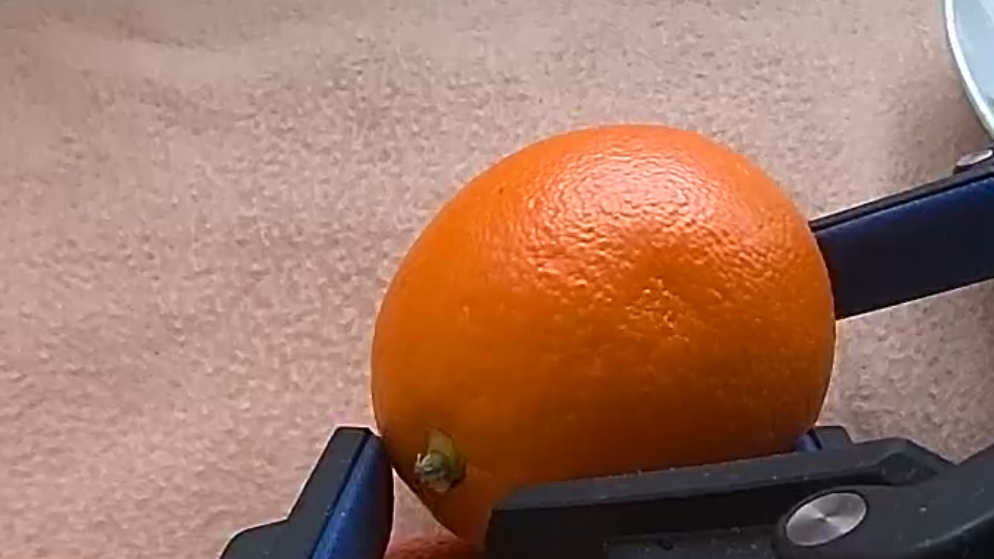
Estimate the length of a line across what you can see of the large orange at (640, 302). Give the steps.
True span ≈ 6.2 cm
Edges: (372, 381), (817, 250)
Apparent span = √((817 - 372)² + (381 - 250)²) = 464 px
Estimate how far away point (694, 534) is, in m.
0.082
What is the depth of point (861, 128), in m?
0.225
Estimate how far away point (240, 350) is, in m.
0.168
